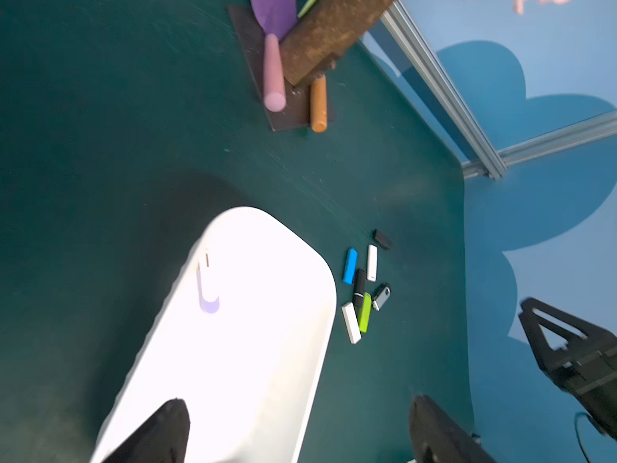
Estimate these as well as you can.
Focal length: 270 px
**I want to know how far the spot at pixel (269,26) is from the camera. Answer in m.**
approximately 0.34 meters

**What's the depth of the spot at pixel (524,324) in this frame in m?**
approximately 0.33 meters

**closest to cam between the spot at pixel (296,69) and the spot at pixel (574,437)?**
the spot at pixel (296,69)

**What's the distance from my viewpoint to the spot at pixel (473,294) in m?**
approximately 0.71 meters

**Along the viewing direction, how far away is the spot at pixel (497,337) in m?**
approximately 0.65 meters

